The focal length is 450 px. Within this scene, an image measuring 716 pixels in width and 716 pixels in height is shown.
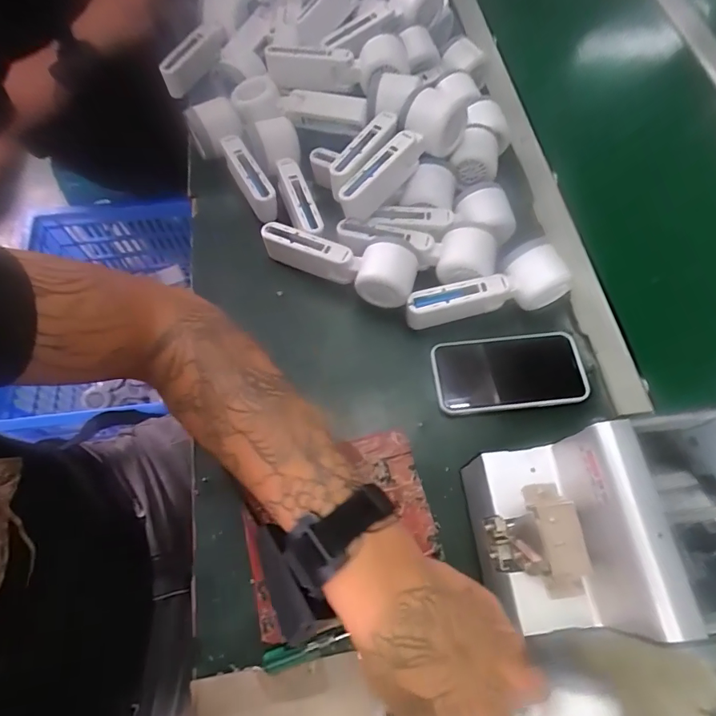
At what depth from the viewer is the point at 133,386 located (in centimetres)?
96.5

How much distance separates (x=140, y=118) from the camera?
0.64m

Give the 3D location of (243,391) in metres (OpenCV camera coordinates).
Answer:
(-0.074, 0.022, 0.292)

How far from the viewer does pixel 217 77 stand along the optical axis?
1.788 feet

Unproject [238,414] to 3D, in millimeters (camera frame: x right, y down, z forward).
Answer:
(-76, 36, 286)

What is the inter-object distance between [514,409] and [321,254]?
0.792 feet

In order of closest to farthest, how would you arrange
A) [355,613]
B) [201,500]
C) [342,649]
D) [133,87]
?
[355,613]
[342,649]
[201,500]
[133,87]

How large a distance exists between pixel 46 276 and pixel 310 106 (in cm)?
35.4

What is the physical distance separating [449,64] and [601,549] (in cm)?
53.8

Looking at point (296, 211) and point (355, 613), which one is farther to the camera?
point (296, 211)

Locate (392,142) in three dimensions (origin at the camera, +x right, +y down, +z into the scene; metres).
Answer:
(0.034, -0.211, 0.439)

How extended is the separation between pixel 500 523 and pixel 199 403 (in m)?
0.23

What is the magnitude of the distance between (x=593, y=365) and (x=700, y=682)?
26.4cm

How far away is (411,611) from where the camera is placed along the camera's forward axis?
0.24m

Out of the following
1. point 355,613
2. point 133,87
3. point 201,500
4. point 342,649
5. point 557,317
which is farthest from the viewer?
point 133,87

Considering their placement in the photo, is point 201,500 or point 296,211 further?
point 296,211

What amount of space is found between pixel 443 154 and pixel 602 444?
33.6 cm

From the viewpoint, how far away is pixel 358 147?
1.454ft

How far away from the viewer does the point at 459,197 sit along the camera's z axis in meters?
0.48

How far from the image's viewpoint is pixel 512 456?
33.8cm

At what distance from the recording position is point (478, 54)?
20.95 inches

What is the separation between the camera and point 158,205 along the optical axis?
0.86 m

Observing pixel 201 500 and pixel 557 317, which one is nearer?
pixel 201 500
